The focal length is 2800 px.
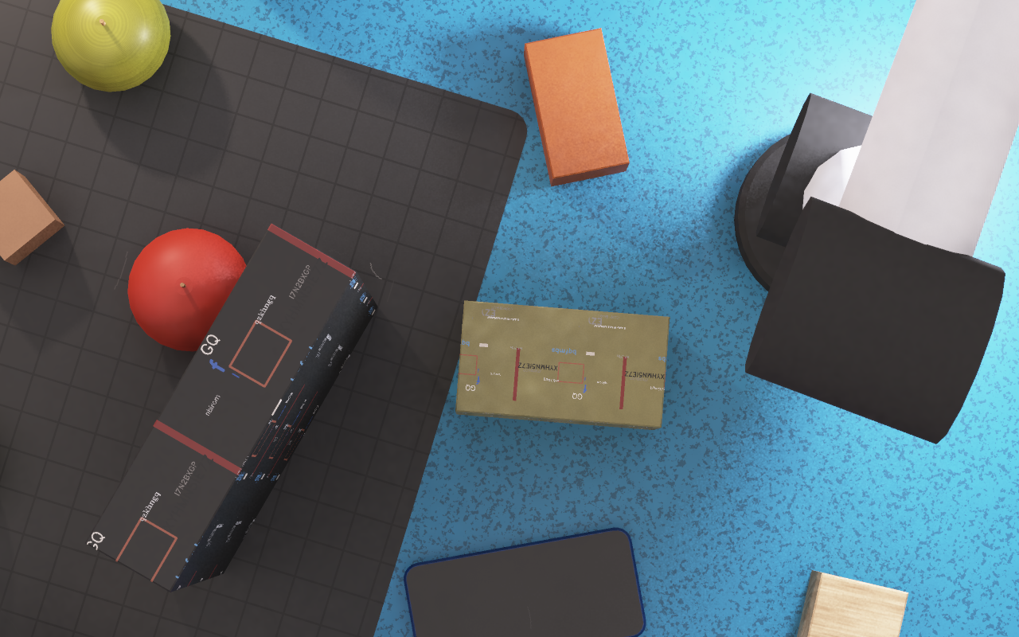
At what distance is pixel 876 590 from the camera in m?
1.718

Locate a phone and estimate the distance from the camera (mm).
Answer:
[531, 590], 1762 mm

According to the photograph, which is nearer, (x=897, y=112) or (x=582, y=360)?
(x=897, y=112)

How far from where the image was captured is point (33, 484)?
1772 mm

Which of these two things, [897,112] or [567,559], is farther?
[567,559]

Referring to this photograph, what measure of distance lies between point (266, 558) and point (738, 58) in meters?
0.438

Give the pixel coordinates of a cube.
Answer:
(23,218)

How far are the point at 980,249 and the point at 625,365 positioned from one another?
25.7 centimetres

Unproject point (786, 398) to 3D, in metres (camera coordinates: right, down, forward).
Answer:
(0.176, 0.051, 1.779)

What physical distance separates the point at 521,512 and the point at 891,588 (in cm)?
23.7

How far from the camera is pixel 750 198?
1751 millimetres

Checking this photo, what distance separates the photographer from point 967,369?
4.179ft

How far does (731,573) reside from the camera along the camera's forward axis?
1.772 m

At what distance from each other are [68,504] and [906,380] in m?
0.679

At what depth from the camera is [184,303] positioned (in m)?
1.709

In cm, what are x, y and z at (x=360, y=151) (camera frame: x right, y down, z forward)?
(-9.5, -10.6, 178.6)

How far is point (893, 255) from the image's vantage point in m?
1.285

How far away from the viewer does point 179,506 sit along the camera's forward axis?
57.90 inches
